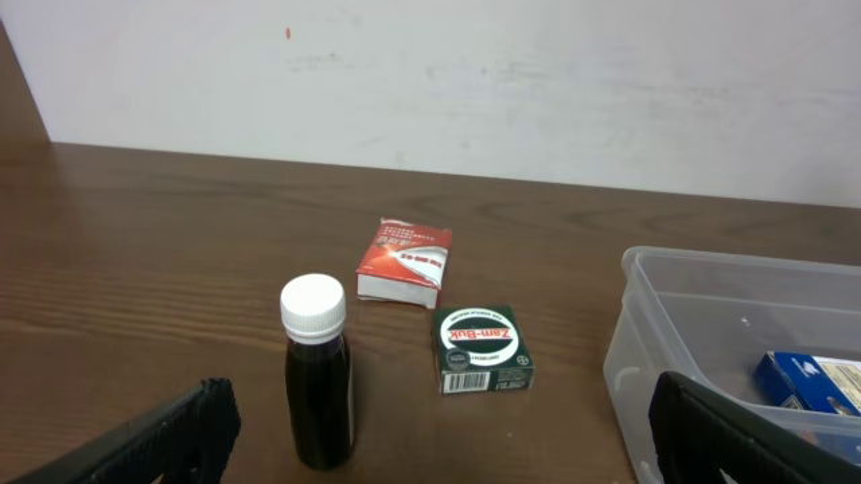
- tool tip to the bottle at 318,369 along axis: 89 millimetres.
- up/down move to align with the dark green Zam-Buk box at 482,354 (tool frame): Down by 125 millimetres.
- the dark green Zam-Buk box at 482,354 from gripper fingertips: 207 millimetres.
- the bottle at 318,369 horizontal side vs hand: Left.
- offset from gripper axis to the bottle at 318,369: Left by 55 millimetres, down by 73 millimetres.
